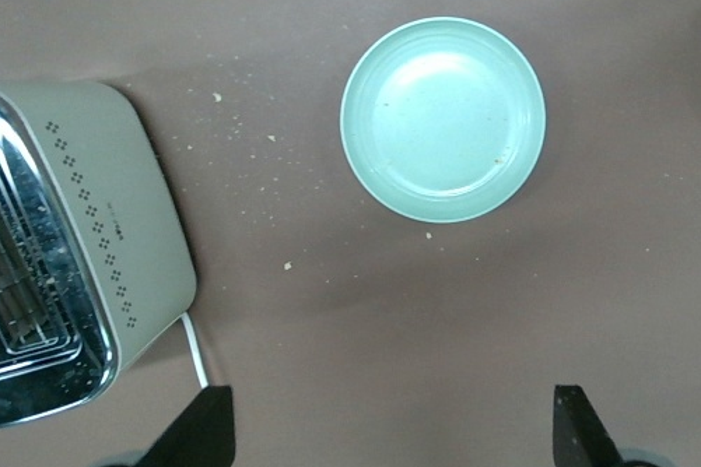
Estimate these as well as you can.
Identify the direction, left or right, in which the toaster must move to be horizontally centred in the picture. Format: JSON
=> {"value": "right"}
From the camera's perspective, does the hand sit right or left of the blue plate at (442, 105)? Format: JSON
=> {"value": "left"}
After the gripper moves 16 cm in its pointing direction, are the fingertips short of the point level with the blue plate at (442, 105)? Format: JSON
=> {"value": true}
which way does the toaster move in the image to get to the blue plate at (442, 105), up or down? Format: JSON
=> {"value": "up"}
